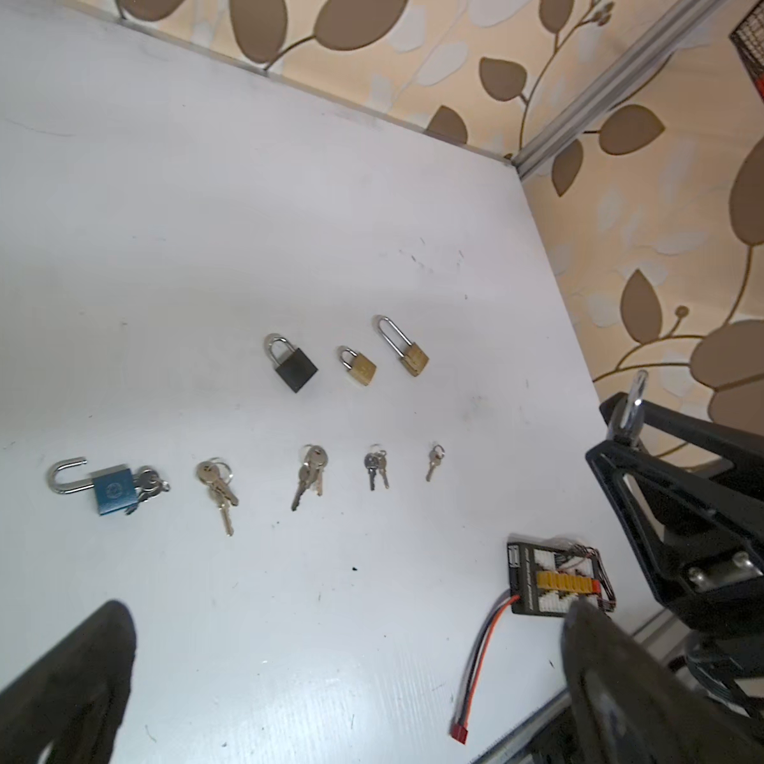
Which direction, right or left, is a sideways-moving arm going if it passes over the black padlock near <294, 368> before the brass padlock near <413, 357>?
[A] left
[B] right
B
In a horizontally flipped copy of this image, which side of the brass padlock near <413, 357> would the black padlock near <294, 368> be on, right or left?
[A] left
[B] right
B
